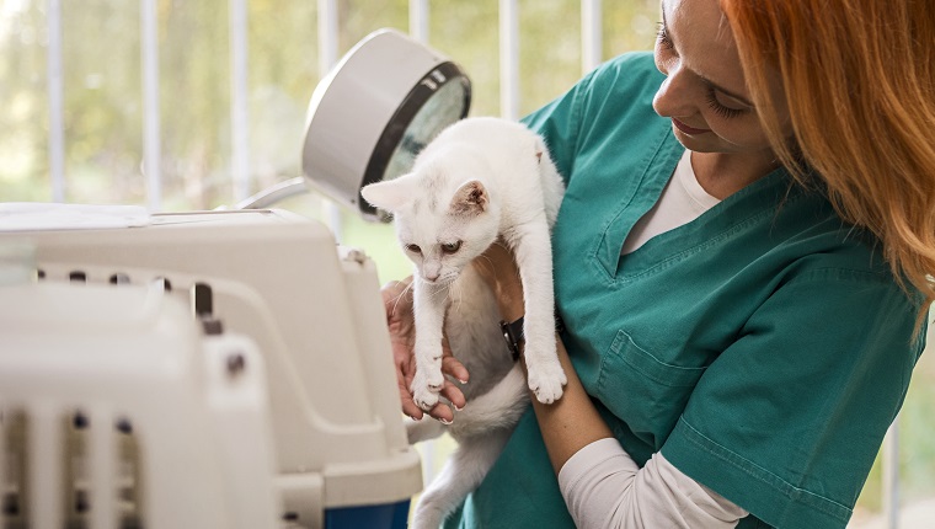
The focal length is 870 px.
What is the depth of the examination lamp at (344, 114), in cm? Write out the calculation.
Edges: (394, 29), (260, 208)
Physical span: about 29.1 cm
Apparent span = sqrt((394 - 260)^2 + (208 - 29)^2) = 224 px
Distance = focal length * physical span / apparent span = 870 * 29.1 / 224 = 113.0 cm
